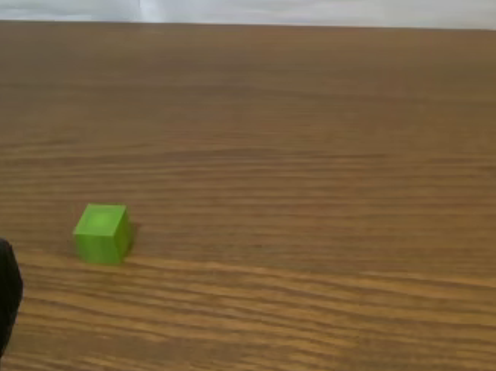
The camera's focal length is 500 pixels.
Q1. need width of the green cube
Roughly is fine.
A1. 4cm

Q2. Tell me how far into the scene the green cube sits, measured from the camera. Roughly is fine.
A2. 31cm

